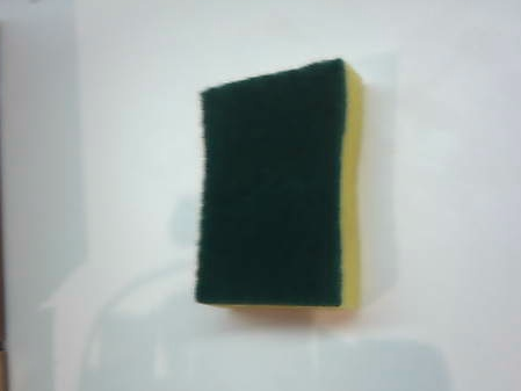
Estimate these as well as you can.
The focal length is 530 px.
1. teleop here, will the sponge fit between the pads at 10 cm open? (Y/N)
Y.
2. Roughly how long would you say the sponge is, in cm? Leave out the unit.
10.5
